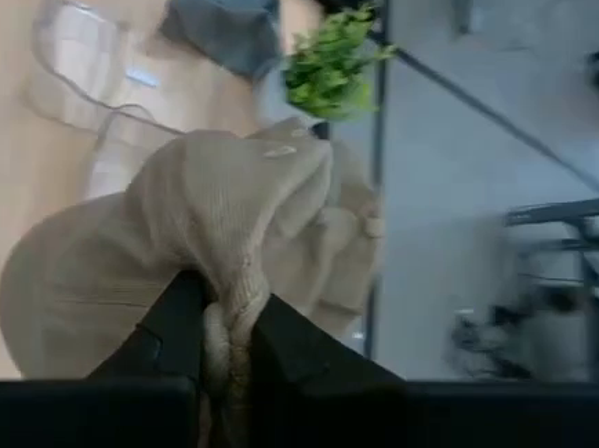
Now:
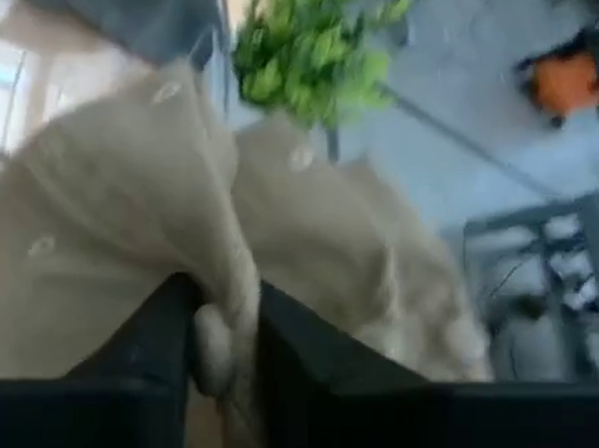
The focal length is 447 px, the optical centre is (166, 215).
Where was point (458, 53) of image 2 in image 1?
[526, 41]
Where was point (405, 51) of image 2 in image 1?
[466, 39]
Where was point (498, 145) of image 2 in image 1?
[557, 139]
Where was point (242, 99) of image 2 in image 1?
[287, 101]
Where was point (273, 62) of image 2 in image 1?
[308, 82]
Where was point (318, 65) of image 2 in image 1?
[331, 87]
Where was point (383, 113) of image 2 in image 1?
[433, 101]
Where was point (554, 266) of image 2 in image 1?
[592, 263]
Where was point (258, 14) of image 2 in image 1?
[300, 52]
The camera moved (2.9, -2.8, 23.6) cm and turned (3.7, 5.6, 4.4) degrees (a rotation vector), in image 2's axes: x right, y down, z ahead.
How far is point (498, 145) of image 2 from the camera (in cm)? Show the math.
Same point in image 1: (557, 139)
Lens distortion: too large to triangulate
Depth by eye ≈ 290.8 cm
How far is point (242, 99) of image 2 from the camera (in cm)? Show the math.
Same point in image 1: (287, 101)
Lens distortion: small
With the camera's turn undone = (287, 101) rotated by (-3.7, -5.6, -4.4) degrees = (232, 126)
Parallax in y = 126 − 99 = 27 px
Pixels from centre = 126 − 215 = -89 px
Depth = (focal length × move down − pixels from centre × move ahead) / parallax = (447 × (-2.8) − (-89) × 23.6) / 27 = (-1251.6 − (-2100.4)) / 27 = 848.8 / 27 = 31.4 cm
